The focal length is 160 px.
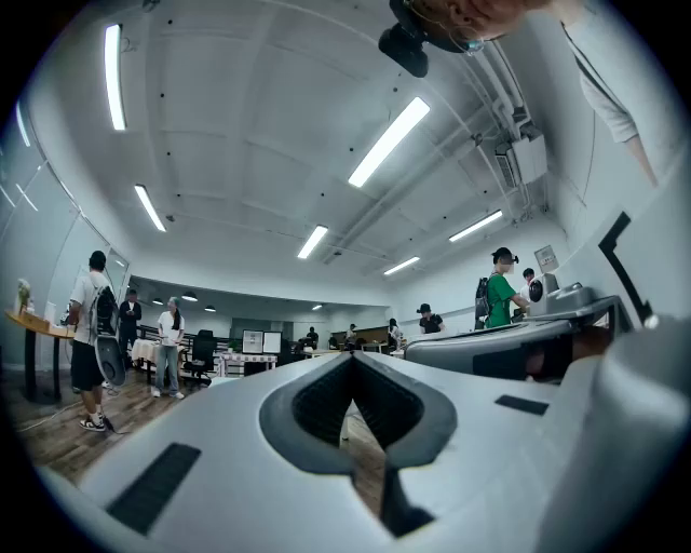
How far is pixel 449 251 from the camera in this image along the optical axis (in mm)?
4118

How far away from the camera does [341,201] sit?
3.089 m

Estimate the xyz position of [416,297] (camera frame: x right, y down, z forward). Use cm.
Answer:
(228.1, 80.2, 518.6)

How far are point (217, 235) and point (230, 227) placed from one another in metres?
0.483

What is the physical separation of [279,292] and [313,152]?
128.23 inches

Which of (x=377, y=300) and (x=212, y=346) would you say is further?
(x=377, y=300)

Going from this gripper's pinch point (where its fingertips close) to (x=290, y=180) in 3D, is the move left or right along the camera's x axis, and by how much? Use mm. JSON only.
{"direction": "left", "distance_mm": 1020}

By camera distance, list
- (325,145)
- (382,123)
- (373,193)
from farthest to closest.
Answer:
(373,193) → (325,145) → (382,123)

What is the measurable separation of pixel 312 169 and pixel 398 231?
243.5 cm

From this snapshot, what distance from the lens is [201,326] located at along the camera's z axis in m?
4.644

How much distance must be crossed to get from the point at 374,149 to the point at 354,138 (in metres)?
0.826

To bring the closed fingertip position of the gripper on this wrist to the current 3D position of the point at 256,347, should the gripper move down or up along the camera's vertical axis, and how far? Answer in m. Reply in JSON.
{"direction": "down", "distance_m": 1.392}

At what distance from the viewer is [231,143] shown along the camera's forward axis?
68.98 inches

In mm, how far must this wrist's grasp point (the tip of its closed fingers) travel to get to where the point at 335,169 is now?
2937

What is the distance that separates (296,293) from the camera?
14.024ft

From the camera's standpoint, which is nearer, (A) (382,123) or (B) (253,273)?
(A) (382,123)

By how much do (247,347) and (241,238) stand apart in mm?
2795

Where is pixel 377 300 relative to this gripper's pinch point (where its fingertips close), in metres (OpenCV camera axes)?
(1.038, 0.915, 5.589)

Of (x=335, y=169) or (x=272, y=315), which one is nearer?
(x=335, y=169)

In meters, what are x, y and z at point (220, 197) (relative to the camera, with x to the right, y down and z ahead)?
(-2.558, -1.543, 2.615)

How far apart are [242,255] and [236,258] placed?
164 millimetres

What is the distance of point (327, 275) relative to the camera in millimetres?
4971

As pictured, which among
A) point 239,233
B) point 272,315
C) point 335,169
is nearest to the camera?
point 335,169

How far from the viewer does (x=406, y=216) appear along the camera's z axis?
3287 millimetres

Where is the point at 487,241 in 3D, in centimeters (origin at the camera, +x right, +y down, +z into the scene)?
(372.3, -86.2, 353.5)

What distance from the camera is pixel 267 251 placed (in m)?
4.162

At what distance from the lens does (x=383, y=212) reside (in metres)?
3.091
